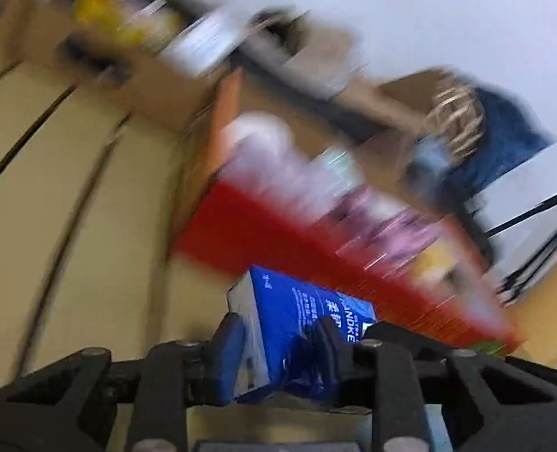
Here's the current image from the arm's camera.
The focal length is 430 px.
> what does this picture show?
a black gripper is around a small blue and white packet, with a red-sided box full of assorted items behind it on a light wooden surface.
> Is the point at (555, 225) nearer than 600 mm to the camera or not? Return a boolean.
False
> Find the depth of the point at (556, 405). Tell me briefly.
Around 62 mm.
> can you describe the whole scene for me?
the view is tilted and looks past black gripper fingers at a blue and white packet near the bottom. behind it is an open box with a red side, holding a jumble of purple, white and yellow items. a light wooden surface with dark lines fills the left side, and more blurry clutter sits at the top and right.
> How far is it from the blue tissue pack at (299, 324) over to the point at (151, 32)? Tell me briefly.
Estimated: 320 mm.
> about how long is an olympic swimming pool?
an olympic swimming pool is 50 metres long.
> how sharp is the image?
pretty blurry, especially the background
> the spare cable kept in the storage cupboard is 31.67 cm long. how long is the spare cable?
31.67 cm
